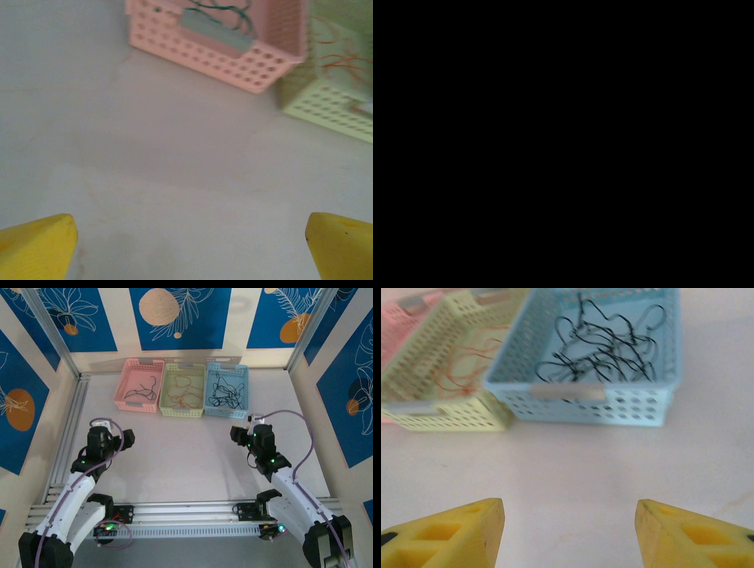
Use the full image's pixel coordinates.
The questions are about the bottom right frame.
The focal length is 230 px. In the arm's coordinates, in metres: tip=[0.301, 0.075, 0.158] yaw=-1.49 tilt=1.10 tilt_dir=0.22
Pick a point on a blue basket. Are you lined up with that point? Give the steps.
Blue basket: pixel (585, 414)
Going straight down, the gripper lands at: (609, 553)
Error right in the picture ≈ -0.011 m
Error up in the picture ≈ 0.141 m
Picture right, in the arm's axes = (cos(yaw), sin(yaw)) = (cos(-1.49), sin(-1.49)) = (0.081, -0.997)
Picture up, in the arm's axes = (-sin(yaw), cos(yaw)) = (0.997, 0.081)
Move = error right * picture right + error up * picture up = -0.011 * (0.081, -0.997) + 0.141 * (0.997, 0.081) = (0.140, 0.022) m
New position = tip + move = (0.301, 0.075) + (0.140, 0.022) = (0.441, 0.097) m
Distance to move = sqrt(0.140^2 + 0.022^2) = 0.142 m
Lined up (within 0.02 m)? 0.142 >= 0.02, so no
